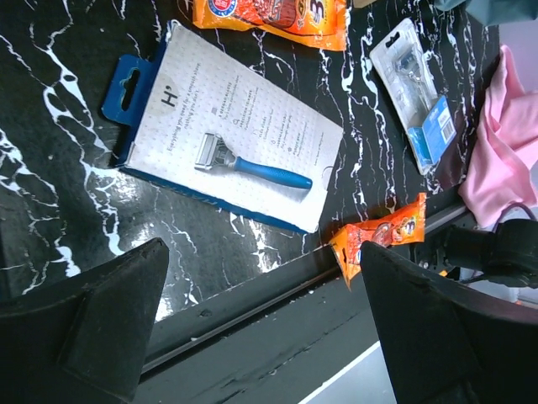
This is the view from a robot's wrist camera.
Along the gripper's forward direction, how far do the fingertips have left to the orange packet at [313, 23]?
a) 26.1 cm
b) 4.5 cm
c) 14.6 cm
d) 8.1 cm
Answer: a)
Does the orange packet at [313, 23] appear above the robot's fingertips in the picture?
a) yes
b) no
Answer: a)
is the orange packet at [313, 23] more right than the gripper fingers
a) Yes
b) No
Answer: a)
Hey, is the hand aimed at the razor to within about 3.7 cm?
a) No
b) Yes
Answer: a)
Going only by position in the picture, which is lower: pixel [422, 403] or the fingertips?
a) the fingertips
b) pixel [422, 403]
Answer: b)
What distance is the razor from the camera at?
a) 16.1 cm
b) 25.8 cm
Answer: b)
